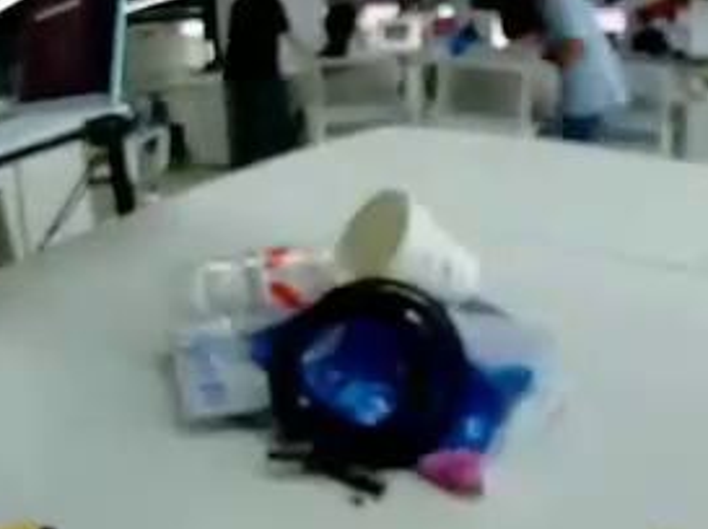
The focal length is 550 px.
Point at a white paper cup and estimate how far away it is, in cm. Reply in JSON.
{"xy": [392, 242], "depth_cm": 33.0}
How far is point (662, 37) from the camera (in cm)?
437.6
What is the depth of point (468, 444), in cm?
26.2
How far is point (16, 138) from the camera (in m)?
0.56
